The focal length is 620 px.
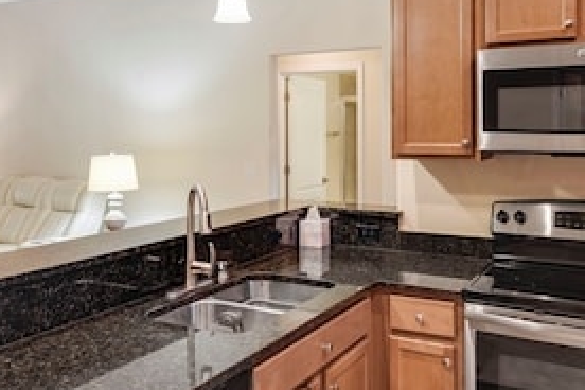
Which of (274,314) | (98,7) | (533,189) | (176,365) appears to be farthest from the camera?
(98,7)

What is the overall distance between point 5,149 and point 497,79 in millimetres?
5402

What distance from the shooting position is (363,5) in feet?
14.2

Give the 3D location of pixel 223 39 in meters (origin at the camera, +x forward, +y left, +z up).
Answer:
(4.87, 0.56, 1.26)

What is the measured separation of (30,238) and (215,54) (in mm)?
2347

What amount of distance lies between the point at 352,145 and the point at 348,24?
6.15 ft

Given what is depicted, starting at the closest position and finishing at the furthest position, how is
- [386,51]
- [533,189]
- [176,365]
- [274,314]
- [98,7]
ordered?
[176,365]
[274,314]
[533,189]
[386,51]
[98,7]

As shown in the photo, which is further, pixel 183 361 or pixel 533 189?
pixel 533 189

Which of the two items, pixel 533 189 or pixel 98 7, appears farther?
pixel 98 7

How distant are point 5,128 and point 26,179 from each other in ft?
2.71

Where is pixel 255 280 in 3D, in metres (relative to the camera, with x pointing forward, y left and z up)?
(2.56, 0.16, -0.33)

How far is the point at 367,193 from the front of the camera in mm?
4630

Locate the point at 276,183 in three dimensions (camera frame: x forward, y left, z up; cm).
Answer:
(479, 14, 11)

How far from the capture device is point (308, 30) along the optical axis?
4.54 m

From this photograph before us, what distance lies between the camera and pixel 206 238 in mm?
2524

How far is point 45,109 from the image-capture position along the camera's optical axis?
5.95m

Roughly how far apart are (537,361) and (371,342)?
0.59m

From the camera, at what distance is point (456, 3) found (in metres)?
2.57

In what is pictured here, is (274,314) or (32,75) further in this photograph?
(32,75)

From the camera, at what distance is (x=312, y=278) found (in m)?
2.54

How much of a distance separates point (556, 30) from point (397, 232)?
1185mm

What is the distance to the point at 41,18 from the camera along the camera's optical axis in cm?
587

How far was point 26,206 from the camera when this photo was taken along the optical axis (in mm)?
5727
